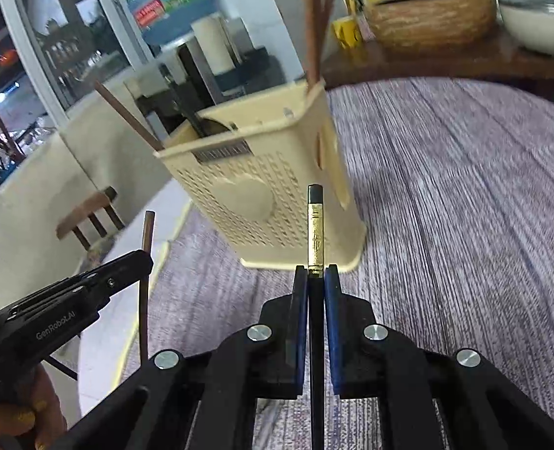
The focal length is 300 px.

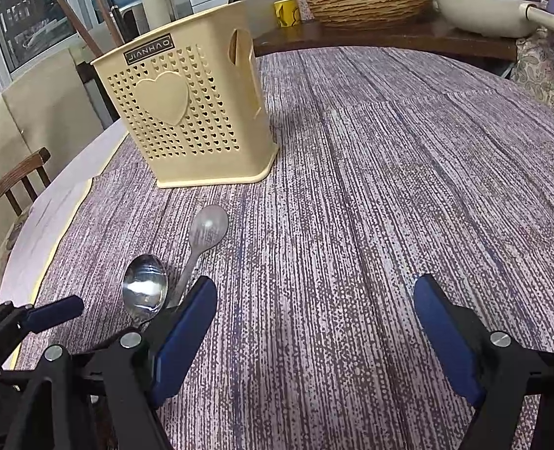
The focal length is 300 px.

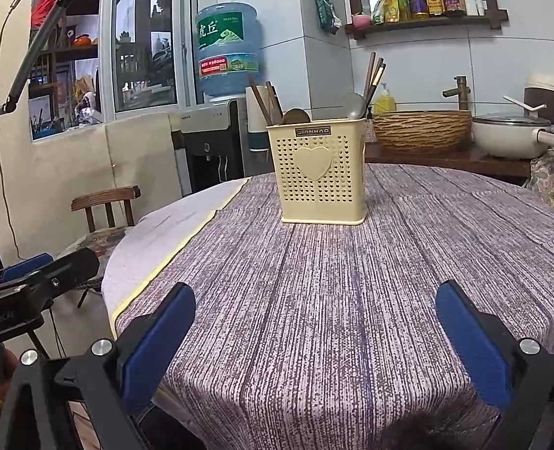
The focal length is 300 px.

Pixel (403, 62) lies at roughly 1.13 m from the camera.
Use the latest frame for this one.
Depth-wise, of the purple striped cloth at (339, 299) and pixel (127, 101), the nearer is the purple striped cloth at (339, 299).
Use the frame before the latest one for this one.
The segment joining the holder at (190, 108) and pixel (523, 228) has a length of 0.27 m.
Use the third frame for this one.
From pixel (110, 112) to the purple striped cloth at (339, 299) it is 1.11 m.
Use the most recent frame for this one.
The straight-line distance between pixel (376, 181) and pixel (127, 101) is 1.03 m.
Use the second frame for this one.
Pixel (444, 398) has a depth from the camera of 0.11 m.
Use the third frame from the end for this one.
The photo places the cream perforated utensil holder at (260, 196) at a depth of 0.22 m.
